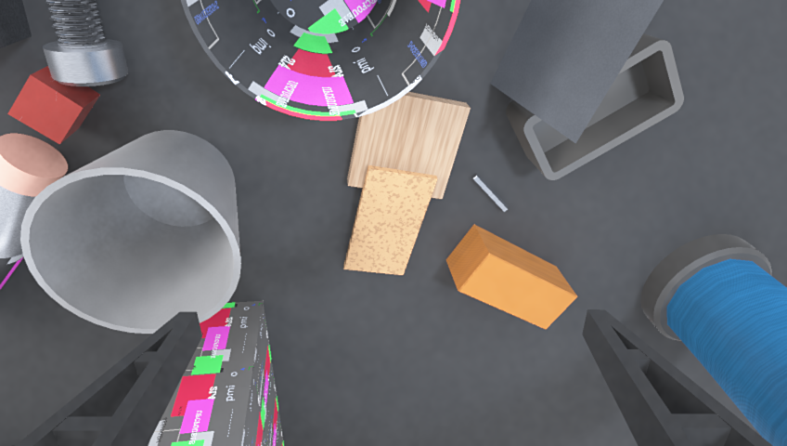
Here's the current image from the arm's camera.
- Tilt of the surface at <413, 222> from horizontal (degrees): 8
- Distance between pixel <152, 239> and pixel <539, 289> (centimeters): 23
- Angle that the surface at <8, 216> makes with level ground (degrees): 32
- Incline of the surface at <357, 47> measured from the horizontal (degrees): 75
